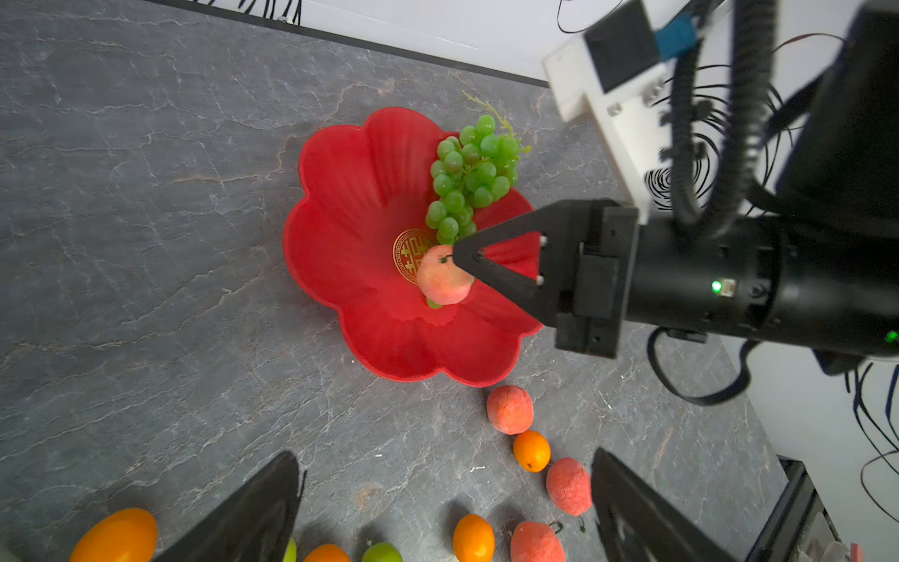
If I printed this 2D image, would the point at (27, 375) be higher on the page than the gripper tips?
Yes.
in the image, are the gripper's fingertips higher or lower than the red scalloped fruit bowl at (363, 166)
The gripper's fingertips are lower in the image.
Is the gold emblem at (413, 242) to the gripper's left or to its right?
Left, I think.
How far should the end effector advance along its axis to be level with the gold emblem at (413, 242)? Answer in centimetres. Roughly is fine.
About 25 centimetres, forward only.
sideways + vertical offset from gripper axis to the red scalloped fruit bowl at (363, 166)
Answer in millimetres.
Shift 78 millimetres left and 46 millimetres up.
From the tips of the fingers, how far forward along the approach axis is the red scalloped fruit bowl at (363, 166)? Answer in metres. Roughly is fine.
Around 0.25 metres forward.
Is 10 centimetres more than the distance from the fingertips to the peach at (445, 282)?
No
